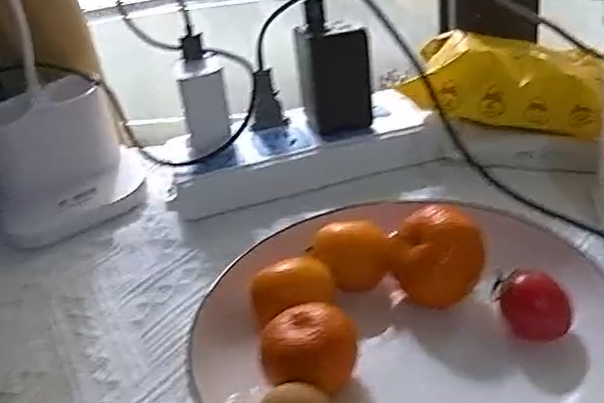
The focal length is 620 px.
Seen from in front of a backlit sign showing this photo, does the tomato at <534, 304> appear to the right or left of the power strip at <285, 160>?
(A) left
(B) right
(B) right
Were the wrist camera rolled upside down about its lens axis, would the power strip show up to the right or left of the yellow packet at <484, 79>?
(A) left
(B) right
(B) right
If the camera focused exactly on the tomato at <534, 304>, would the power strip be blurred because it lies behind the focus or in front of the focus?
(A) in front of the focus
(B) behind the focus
(B) behind the focus
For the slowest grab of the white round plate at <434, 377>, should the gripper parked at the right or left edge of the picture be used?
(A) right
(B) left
(B) left
